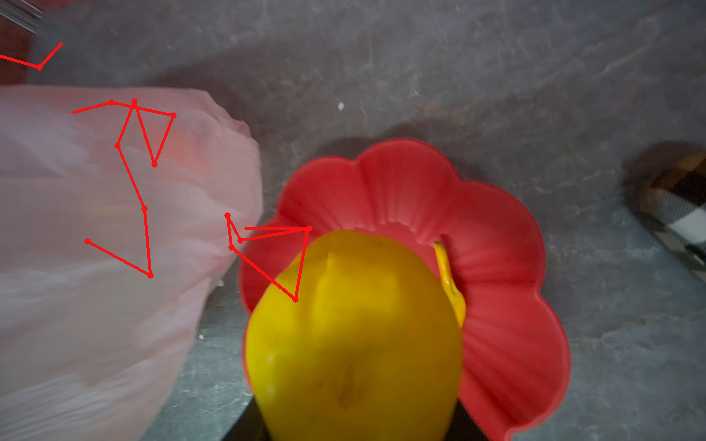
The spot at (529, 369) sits 17.2 cm from the camera.
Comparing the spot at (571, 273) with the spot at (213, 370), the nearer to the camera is the spot at (571, 273).
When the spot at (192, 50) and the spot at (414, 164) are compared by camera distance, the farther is the spot at (192, 50).
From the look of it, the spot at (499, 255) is 19.2 cm from the camera.
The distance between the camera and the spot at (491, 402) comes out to 17.9 cm.
